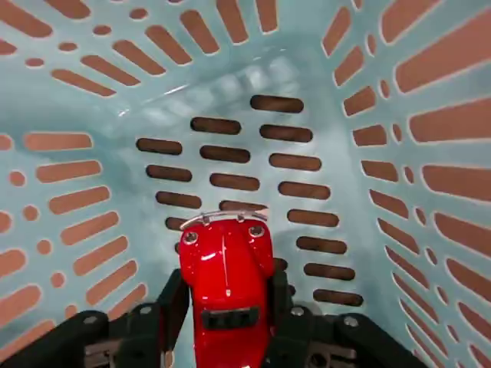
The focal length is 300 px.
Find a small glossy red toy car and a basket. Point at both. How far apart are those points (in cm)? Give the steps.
Small glossy red toy car: pixel (225, 253), depth ≈ 13.1 cm
Basket: pixel (336, 115), depth ≈ 20.1 cm
Offset in the image plane ≈ 10.5 cm
Depth offset = 20.1 - 13.1 = 7.0 cm
Straight-line distance = √(offset in the image plane² + depth offset²) = √(10.5² + 7.0²) = 12.6 cm
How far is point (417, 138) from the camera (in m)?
0.114
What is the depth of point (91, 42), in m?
0.142
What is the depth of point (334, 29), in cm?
15.6
